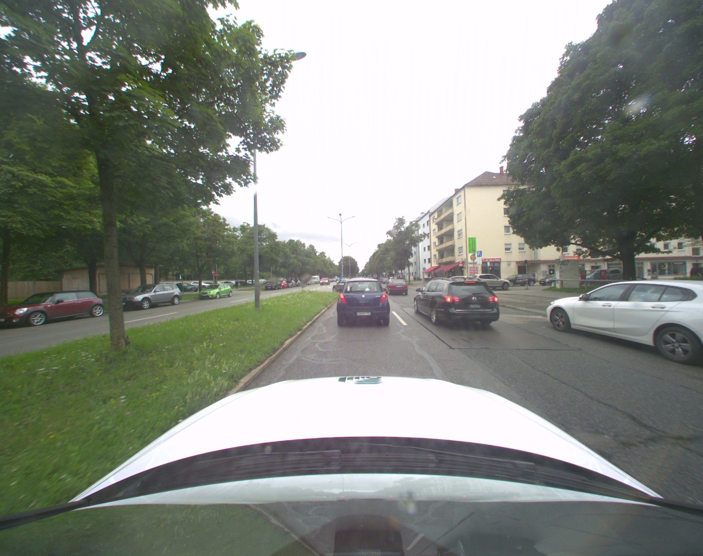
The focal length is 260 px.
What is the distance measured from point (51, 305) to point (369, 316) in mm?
14529

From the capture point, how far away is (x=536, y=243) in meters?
22.9

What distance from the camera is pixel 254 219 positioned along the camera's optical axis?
10397 millimetres

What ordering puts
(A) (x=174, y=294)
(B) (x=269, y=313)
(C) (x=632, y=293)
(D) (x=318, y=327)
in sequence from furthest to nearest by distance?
(A) (x=174, y=294) > (B) (x=269, y=313) > (D) (x=318, y=327) > (C) (x=632, y=293)

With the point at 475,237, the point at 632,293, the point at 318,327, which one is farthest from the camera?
the point at 475,237

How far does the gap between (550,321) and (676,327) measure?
10.3 ft

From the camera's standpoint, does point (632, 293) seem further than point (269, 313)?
No

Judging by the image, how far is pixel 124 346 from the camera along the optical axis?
4.47 m

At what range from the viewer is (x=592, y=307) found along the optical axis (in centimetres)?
633

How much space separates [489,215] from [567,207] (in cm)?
2862

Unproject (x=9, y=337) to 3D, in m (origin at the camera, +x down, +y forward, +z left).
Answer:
(1.94, 8.43, 11.13)

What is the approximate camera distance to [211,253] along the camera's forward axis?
31.4m

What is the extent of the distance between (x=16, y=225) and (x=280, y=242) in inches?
1400

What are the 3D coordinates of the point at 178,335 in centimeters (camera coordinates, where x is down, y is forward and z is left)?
(133, 594, 401)

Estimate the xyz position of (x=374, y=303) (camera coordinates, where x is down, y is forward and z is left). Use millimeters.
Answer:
(818, 7976, -548)

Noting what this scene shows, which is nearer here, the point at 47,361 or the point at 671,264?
the point at 47,361

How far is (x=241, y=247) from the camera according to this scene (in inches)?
1659

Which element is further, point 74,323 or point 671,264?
point 671,264

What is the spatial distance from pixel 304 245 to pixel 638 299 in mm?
68003

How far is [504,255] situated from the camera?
40.0 m

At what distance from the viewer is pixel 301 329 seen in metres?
7.33

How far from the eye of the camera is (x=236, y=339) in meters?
5.69

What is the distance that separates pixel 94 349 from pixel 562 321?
11.0 m
